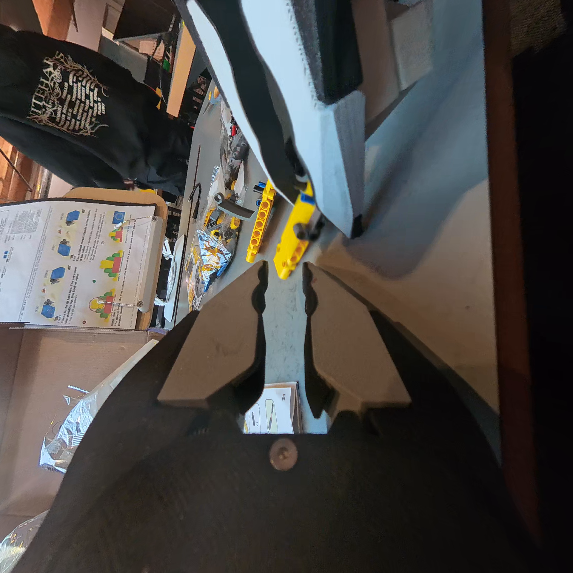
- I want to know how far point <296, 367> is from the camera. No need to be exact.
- 16 centimetres
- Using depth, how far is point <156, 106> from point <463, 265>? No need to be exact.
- 133 centimetres
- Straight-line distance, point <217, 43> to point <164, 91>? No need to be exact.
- 135 centimetres
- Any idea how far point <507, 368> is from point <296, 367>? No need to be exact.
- 11 centimetres
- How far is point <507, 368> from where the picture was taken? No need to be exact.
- 7 centimetres
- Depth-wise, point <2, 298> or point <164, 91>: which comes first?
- point <2, 298>
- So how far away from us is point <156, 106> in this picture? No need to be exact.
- 101 centimetres
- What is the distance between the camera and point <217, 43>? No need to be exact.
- 10 centimetres
